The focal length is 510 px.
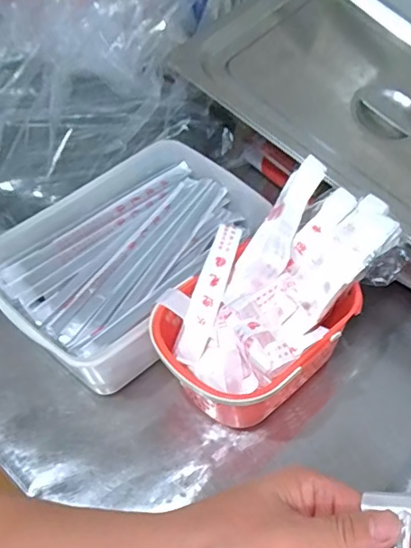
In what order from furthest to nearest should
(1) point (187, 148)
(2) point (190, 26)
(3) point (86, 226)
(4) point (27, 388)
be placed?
(2) point (190, 26) → (1) point (187, 148) → (3) point (86, 226) → (4) point (27, 388)

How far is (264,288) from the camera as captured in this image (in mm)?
558

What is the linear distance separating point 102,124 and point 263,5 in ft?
0.991

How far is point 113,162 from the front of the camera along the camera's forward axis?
735mm

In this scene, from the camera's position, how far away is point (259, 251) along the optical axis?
576mm

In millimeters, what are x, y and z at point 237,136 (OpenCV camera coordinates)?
(56, -211, 863)

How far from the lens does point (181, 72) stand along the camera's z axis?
2.623 feet

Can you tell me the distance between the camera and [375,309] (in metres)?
0.678

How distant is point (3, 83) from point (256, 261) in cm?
45.1

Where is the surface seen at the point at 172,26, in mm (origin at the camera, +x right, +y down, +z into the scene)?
(-43, -370, 875)

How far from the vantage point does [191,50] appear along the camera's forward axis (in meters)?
0.786

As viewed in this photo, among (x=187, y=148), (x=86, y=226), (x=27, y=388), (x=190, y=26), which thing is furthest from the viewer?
(x=190, y=26)

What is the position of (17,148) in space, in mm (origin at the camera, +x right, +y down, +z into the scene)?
(-239, -154, 733)

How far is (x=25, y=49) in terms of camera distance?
31.42 inches

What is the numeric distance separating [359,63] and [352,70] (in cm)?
1.8

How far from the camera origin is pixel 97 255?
0.679 meters

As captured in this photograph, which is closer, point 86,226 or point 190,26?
point 86,226

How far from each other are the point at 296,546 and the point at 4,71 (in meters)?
0.754

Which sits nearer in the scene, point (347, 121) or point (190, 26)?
point (347, 121)

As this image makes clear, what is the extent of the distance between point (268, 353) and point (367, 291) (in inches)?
9.90

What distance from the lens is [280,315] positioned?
56.8cm

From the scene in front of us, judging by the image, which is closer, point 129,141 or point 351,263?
point 351,263

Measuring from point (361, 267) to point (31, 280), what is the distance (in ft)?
1.277
